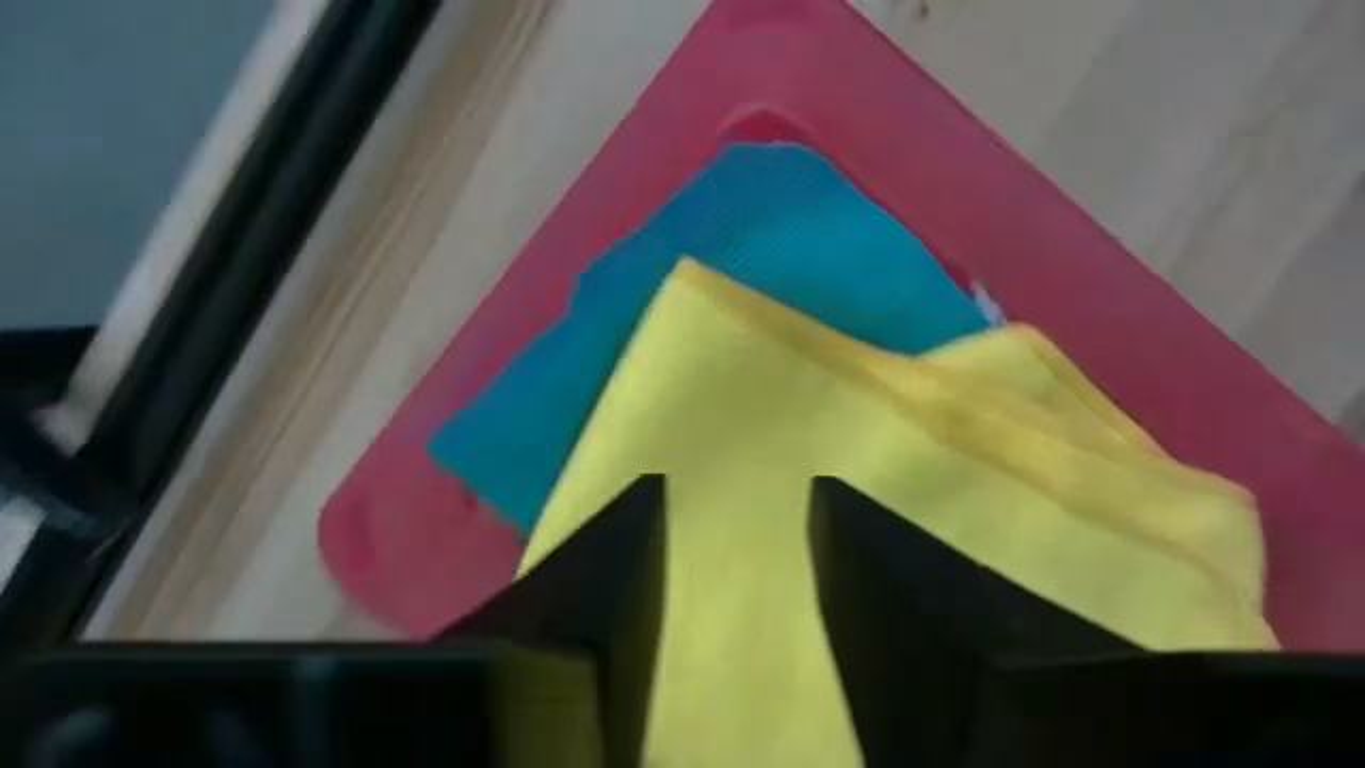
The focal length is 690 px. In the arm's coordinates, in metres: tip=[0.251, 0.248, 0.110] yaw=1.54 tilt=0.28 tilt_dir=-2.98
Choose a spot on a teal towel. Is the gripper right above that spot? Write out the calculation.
Teal towel: pixel (771, 216)
Where the gripper would land: (741, 433)
Error right in the picture ~ 0.010 m
Error up in the picture ~ 0.066 m
Picture right, in the arm's axes = (cos(yaw), sin(yaw)) = (cos(1.54), sin(1.54)) = (0.031, 1.000)
Picture up, in the arm's axes = (-sin(yaw), cos(yaw)) = (-1.000, 0.031)
Move = error right * picture right + error up * picture up = 0.010 * (0.031, 1.000) + 0.066 * (-1.000, 0.031) = (-0.066, 0.012) m
Goal = tip + move = (0.251, 0.248) + (-0.066, 0.012) = (0.185, 0.260) m
Distance to move = sqrt((-0.066)**2 + 0.012**2) = 0.067 m
Lined up (within 0.02 m)? 0.067 >= 0.02, so no
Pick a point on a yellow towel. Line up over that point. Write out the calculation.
Yellow towel: pixel (756, 404)
Where the gripper would land: (741, 433)
Error right in the picture ~ 0.004 m
Error up in the picture ~ 0.008 m
Picture right, in the arm's axes = (cos(yaw), sin(yaw)) = (cos(1.54), sin(1.54)) = (0.031, 1.000)
Picture up, in the arm's axes = (-sin(yaw), cos(yaw)) = (-1.000, 0.031)
Move = error right * picture right + error up * picture up = 0.004 * (0.031, 1.000) + 0.008 * (-1.000, 0.031) = (-0.008, 0.004) m
Goal = tip + move = (0.251, 0.248) + (-0.008, 0.004) = (0.243, 0.252) m
Distance to move = sqrt((-0.008)**2 + 0.004**2) = 0.009 m
Lined up already (within 0.02 m)? 0.009 < 0.02, so yes
